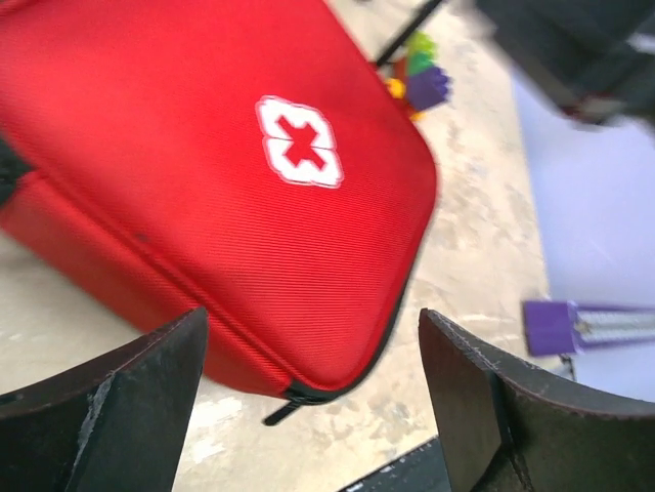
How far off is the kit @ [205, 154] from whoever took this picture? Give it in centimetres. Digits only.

19.8

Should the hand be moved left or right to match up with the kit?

left

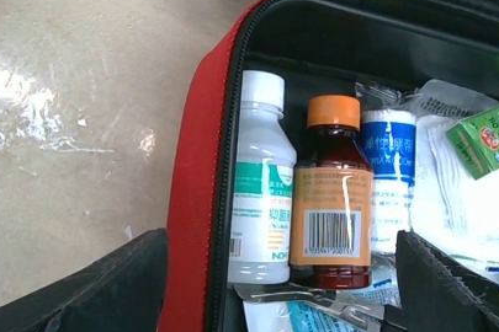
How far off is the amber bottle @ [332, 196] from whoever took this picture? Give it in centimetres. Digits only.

23.9

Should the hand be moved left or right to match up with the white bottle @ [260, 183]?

left

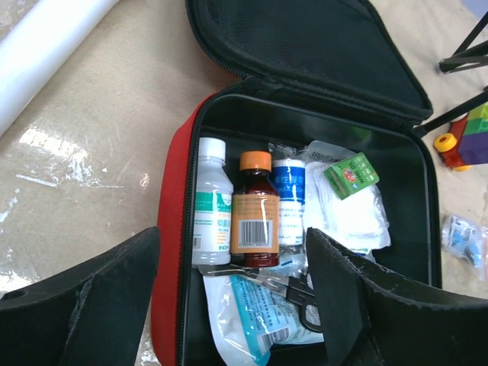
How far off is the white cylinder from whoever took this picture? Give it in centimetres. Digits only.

20.5

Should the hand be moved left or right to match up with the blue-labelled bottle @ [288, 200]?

right

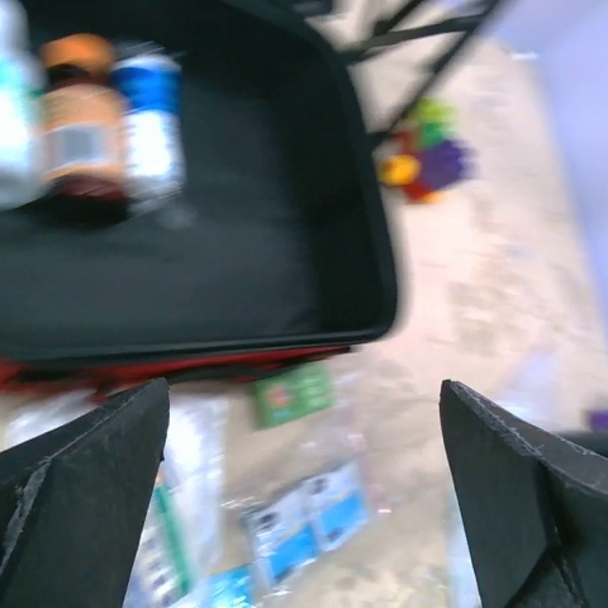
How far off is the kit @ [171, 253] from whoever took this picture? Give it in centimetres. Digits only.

30.8

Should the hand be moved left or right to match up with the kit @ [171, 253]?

left

